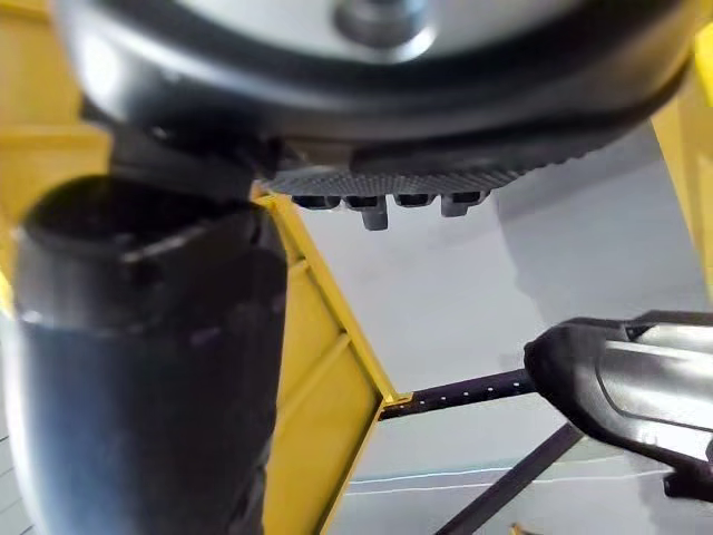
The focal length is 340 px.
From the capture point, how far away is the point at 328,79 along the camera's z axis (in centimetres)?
5.3

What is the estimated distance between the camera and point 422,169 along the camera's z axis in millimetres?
66

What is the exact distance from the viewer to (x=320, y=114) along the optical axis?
0.177ft

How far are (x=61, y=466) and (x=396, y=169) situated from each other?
0.085m

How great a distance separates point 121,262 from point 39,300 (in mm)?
17

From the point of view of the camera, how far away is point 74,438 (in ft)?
0.197

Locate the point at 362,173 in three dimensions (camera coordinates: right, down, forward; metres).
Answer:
(0.000, -0.019, 0.064)

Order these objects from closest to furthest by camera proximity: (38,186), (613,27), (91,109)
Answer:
1. (613,27)
2. (91,109)
3. (38,186)

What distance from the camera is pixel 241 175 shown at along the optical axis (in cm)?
6.3

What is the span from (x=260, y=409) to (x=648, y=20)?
0.301ft

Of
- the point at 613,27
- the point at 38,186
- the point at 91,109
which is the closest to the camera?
the point at 613,27

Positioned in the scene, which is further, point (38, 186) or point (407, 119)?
point (38, 186)

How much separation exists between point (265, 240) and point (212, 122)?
23mm

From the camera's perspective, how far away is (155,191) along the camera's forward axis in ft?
0.203

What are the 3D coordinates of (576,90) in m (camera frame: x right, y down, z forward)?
(0.035, -0.030, 0.056)

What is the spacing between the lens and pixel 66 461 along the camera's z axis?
0.063 metres

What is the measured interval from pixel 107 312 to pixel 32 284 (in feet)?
0.033

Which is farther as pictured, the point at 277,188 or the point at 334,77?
the point at 277,188

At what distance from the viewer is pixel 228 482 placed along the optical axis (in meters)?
0.065

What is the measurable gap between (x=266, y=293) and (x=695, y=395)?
0.884ft

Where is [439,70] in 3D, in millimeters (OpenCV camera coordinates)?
(12, -34, 56)

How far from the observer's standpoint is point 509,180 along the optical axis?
75 millimetres
